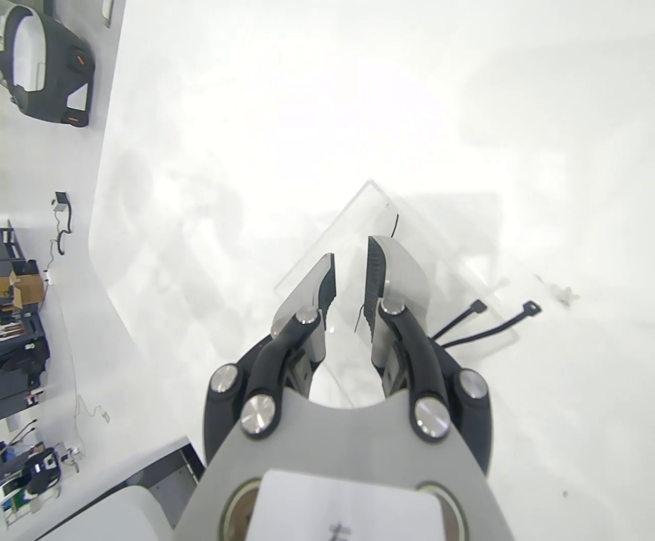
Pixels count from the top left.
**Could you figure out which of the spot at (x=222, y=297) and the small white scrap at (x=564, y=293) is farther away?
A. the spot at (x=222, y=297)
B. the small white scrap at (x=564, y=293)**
A

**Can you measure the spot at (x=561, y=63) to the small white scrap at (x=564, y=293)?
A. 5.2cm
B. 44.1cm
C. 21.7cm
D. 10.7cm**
D

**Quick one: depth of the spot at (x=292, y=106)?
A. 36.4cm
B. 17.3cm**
B

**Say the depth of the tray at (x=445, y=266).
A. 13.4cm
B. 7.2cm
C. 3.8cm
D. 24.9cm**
A

